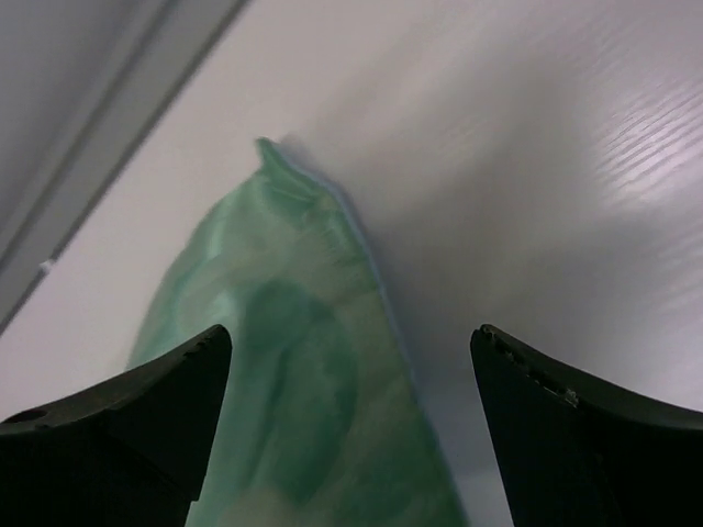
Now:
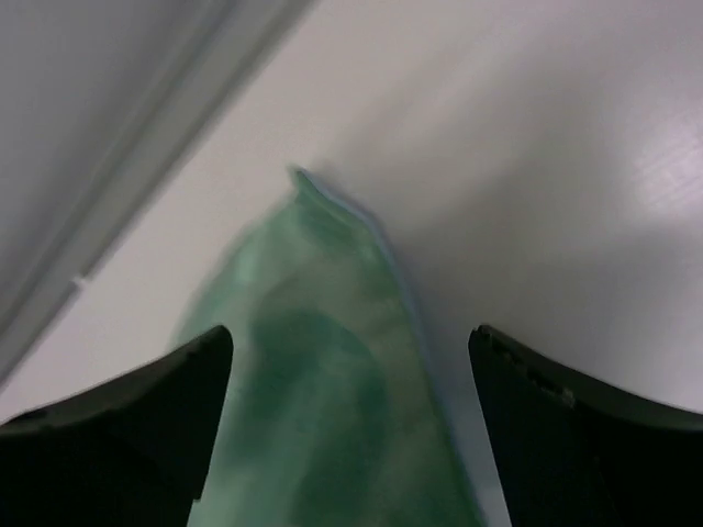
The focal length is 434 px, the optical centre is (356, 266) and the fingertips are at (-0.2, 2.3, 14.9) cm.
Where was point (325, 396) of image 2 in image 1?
[298, 370]
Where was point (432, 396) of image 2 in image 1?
[403, 369]
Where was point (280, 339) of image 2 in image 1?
[253, 314]
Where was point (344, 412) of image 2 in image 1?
[317, 388]
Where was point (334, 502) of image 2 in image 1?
[309, 473]
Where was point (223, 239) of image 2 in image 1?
[193, 215]
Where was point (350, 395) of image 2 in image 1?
[324, 374]
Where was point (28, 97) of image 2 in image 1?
out of view
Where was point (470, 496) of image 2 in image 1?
[447, 479]
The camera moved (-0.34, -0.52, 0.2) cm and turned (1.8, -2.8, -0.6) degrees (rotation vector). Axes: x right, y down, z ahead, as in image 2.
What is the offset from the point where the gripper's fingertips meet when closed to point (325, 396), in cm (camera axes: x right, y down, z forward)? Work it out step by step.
Match in image 1: (298, 370)
Lens distortion: small
Corrected for the turn = (298, 370) rotated by (-1.8, 2.8, 0.6) degrees = (318, 383)
Parallax in y = 383 - 396 = -13 px
Pixels from centre = 383 - 266 = 117 px
Depth = (focal length · move down - pixels from centre · move ahead) / parallax = (434 · (-0.52) - 117 · 0.2) / (-13) = (-225.68 - 23.4) / (-13) = -249.08 / (-13) = 19.2 cm
Right of the camera = (x - centre x) · depth / focal length = (325 - 356) · 19.2 / 434 = -1.4 cm
Down from the camera = (y - centre y) · depth / focal length = (396 - 266) · 19.2 / 434 = 5.8 cm
From the fingertips = (right, down, depth) - fingertips = (-1.4, 5.8, 19.2) - (-0.2, 2.3, 14.9) = (-1.2, 3.5, 4.3) cm
If I closed now, would that point be between the fingertips? no
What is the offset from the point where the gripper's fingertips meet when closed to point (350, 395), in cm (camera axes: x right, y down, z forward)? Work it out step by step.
Match in image 1: (324, 374)
Lens distortion: small
Corrected for the turn = (324, 374) rotated by (-1.8, 2.8, 0.6) degrees = (344, 388)
Parallax in y = 388 - 395 = -7 px, too small to triangulate
Estimated depth ≈ 18.2 cm
Right of the camera = (x - centre x) · depth / focal length = (350 - 356) · 18.2 / 434 = -0.3 cm
Down from the camera = (y - centre y) · depth / focal length = (395 - 266) · 18.2 / 434 = 5.4 cm
From the fingertips = (right, down, depth) - fingertips = (-0.3, 5.4, 18.2) - (-0.2, 2.3, 14.9) = (-0.1, 3.1, 3.3) cm
If I closed now, would that point be between the fingertips? no
